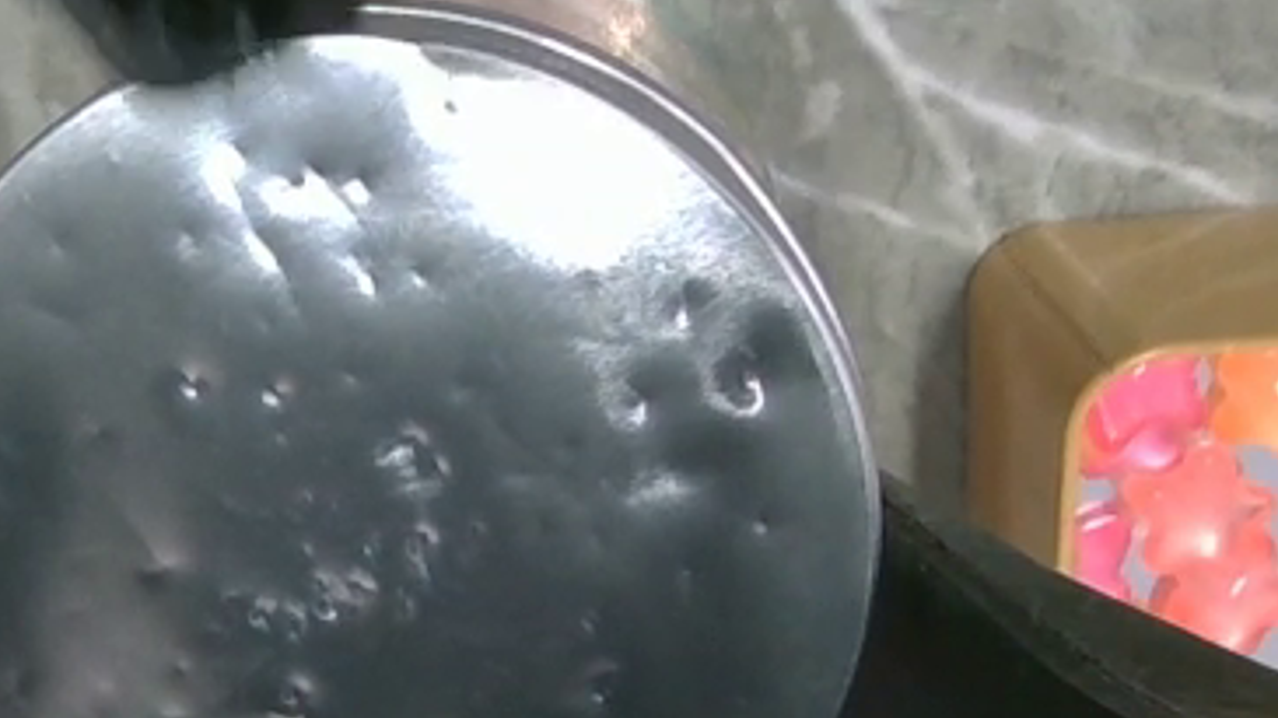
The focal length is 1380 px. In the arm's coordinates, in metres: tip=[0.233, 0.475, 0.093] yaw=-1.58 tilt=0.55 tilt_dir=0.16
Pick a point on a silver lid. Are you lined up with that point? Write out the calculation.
Silver lid: pixel (383, 474)
Going straight down, the gripper lands at: (394, 484)
Gap right in the image: about 0.004 m
Gap up in the image: about 0.017 m
Image right, in the arm's axes = (cos(yaw), sin(yaw)) = (cos(-1.58), sin(-1.58)) = (-0.009, -1.000)
Image up, in the arm's axes = (-sin(yaw), cos(yaw)) = (1.000, -0.009)
Move = gap right * image right + gap up * image up = 0.004 * (-0.009, -1.000) + 0.017 * (1.000, -0.009) = (0.017, -0.004) m
Target = tip + move = (0.233, 0.475) + (0.017, -0.004) = (0.250, 0.471) m
Length of the move = sqrt(0.017^2 + (-0.004)^2) = 0.017 m
Lined up (within 0.02 m)? 0.017 < 0.02, so yes
